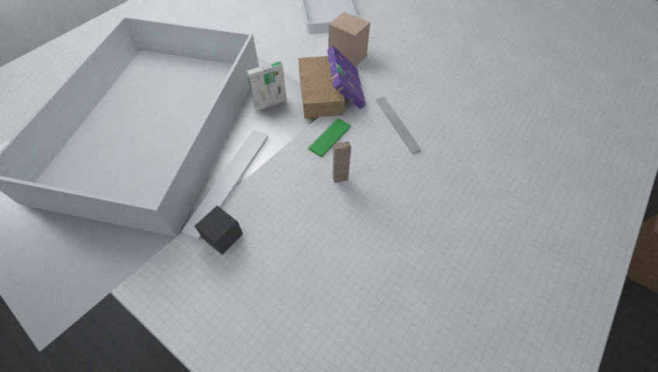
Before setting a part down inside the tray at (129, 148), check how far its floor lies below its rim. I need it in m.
0.074 metres.
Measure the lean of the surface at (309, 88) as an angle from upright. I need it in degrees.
90°.
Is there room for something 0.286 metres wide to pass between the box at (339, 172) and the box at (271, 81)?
No.
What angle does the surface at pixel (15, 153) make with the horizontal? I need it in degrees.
90°.
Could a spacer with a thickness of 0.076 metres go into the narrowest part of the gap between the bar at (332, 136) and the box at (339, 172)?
No.
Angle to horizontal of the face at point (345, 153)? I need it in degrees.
90°.
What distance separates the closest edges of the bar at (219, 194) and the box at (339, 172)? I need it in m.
0.137 metres.
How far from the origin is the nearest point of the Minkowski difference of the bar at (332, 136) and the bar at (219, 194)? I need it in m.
0.076 metres.
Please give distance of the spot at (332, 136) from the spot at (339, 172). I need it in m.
0.097 metres.
